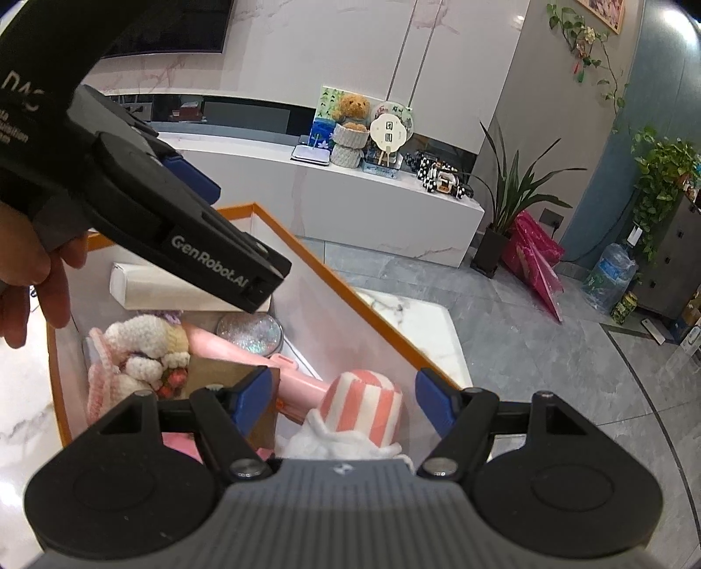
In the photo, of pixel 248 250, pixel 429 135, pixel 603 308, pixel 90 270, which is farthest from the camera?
pixel 603 308

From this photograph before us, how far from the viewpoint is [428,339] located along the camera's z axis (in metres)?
0.40

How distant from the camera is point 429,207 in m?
1.25

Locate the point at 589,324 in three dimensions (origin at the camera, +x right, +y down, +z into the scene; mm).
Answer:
(1310, 153, 1396)

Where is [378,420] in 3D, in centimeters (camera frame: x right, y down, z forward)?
(2.0, 7.4, 18.6)

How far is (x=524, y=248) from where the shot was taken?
1.36 m

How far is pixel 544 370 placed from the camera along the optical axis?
3.376ft

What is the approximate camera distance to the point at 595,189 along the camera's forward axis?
1.43 meters

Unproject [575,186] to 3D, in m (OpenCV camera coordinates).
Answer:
(1.301, -0.618, 1.435)

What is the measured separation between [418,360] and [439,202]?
1167mm

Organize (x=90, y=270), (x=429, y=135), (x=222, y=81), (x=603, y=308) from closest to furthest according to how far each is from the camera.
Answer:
1. (x=90, y=270)
2. (x=222, y=81)
3. (x=429, y=135)
4. (x=603, y=308)

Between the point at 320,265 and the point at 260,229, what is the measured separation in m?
0.10

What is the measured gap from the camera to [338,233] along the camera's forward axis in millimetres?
1316

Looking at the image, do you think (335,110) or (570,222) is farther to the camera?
(570,222)

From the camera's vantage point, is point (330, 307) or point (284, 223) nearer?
point (330, 307)

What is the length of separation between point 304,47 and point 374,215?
77.4 cm

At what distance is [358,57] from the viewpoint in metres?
1.08

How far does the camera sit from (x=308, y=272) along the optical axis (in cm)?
26.6

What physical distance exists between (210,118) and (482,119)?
1217mm

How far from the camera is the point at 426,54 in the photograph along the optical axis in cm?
106.7

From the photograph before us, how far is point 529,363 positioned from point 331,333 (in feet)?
3.46

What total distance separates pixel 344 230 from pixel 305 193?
0.22 meters

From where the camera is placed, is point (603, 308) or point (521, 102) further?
point (603, 308)
